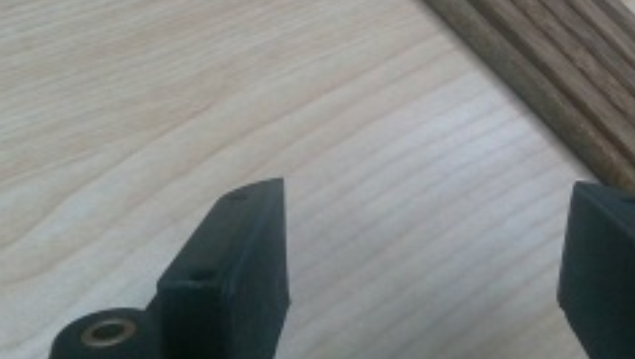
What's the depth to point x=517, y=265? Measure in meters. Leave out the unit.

0.129

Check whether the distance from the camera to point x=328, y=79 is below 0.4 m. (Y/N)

Y

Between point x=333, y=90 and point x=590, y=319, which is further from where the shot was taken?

point x=333, y=90

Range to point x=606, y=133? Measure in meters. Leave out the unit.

0.142

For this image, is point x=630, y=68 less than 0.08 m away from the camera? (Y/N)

N

